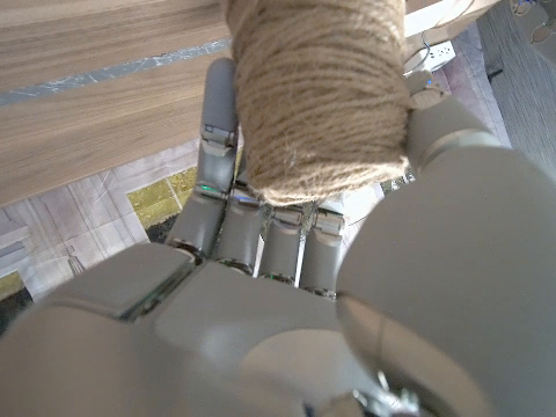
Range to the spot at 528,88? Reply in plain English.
Approximately 1432 mm.

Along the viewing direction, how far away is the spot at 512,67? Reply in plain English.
Estimated at 1464 mm.

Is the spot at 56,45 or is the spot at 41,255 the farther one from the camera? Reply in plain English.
It would be the spot at 41,255.

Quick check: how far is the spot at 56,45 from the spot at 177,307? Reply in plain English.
Around 281 mm, point to point.

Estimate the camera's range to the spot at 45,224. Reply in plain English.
Somewhere near 485 mm.

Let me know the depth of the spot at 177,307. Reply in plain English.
Maybe 64 mm.

